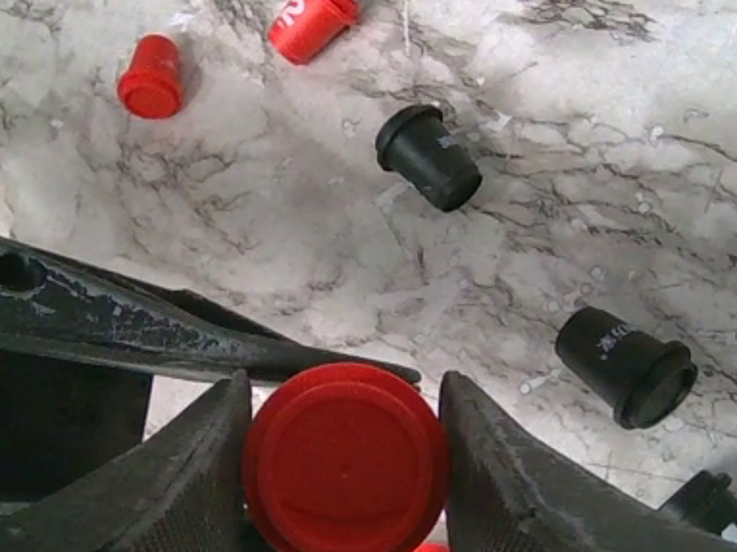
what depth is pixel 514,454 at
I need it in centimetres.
Somewhere near 10 centimetres.

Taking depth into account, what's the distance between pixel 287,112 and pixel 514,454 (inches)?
Around 13 inches, point to point.

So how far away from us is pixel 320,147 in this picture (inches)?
Estimated at 15 inches.

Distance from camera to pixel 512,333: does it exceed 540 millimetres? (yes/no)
No.

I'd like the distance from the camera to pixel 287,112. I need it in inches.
16 inches or so.

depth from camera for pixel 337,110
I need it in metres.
About 0.39 metres.

